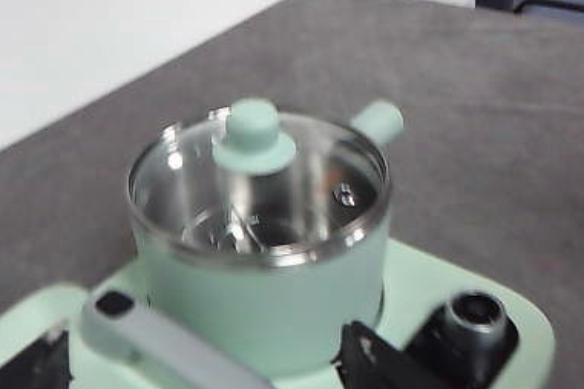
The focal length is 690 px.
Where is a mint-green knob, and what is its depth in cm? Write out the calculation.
Location: (253, 147)
Edge pixels: (226, 125), (293, 156)
Size in the image = sqrt((293 - 226)^2 + (156 - 125)^2) = 74 px
Actual size ≈ 4.2 cm
Distance from the camera = focal length * actual size / size in the image = 690 * 4.2 / 74 = 39.2 cm
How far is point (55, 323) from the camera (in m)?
0.410
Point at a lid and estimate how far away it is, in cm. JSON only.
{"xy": [227, 205], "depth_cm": 48.2}
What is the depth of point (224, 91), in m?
0.824
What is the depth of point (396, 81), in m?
0.804
